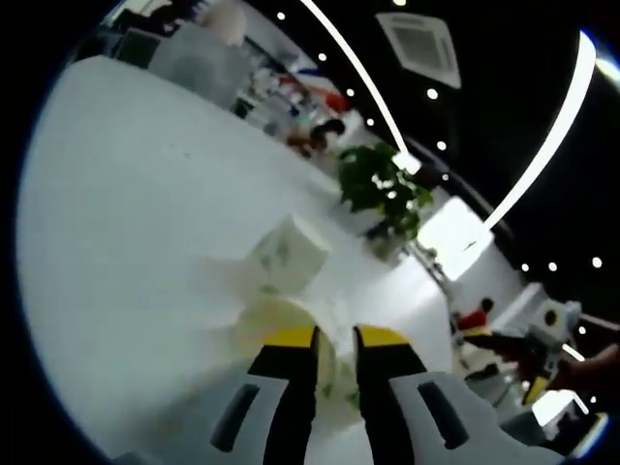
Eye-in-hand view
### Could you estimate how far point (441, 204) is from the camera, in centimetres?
Looks like 482.8 centimeters.

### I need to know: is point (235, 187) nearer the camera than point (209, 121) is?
Yes.

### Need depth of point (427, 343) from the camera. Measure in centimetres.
About 44.0 centimeters.

